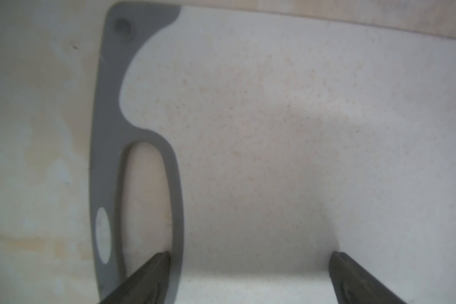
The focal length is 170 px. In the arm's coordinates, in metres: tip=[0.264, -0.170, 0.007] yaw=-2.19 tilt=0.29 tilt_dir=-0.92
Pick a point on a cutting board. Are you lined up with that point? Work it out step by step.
Cutting board: at (286, 132)
Going straight down, the gripper lands at: (244, 254)
Offset right in the image: about 0.019 m
Offset up in the image: about 0.064 m
Image right, in the arm's axes = (cos(yaw), sin(yaw)) = (cos(-2.19), sin(-2.19)) = (-0.580, -0.814)
Image up, in the arm's axes = (-sin(yaw), cos(yaw)) = (0.814, -0.580)
Move = offset right * image right + offset up * image up = 0.019 * (-0.580, -0.814) + 0.064 * (0.814, -0.580) = (0.041, -0.053) m
Target = tip + move = (0.264, -0.170) + (0.041, -0.053) = (0.305, -0.223) m
Length of the move = sqrt(0.041^2 + (-0.053)^2) = 0.067 m
Lined up (within 0.02 m)? 0.067 >= 0.02, so no
